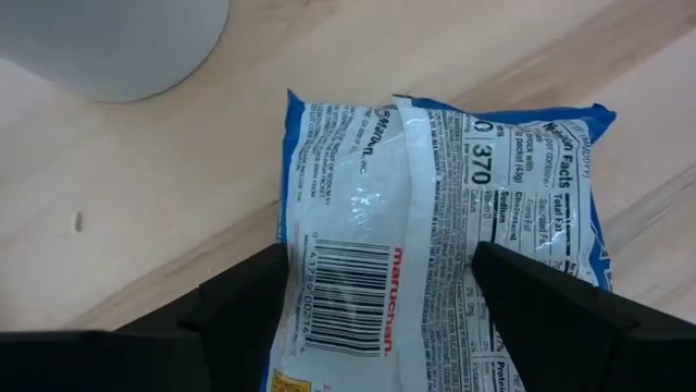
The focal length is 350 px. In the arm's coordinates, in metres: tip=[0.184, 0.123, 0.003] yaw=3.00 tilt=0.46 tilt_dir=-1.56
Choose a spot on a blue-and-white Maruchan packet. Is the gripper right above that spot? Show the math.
Blue-and-white Maruchan packet: pixel (435, 196)
Spot straight below the gripper: (384, 260)
Gap right in the picture ≈ 0.015 m
Gap up in the picture ≈ 0.019 m
Picture right, in the arm's axes = (cos(yaw), sin(yaw)) = (cos(3.00), sin(3.00)) = (-0.990, 0.141)
Picture up, in the arm's axes = (-sin(yaw), cos(yaw)) = (-0.141, -0.990)
Move = gap right * picture right + gap up * picture up = 0.015 * (-0.990, 0.141) + 0.019 * (-0.141, -0.990) = (-0.018, -0.017) m
New position = tip + move = (0.184, 0.123) + (-0.018, -0.017) = (0.166, 0.106) m
Length of the move = sqrt((-0.018)^2 + (-0.017)^2) = 0.025 m
Lined up (within 0.02 m)? 0.025 >= 0.02, so no
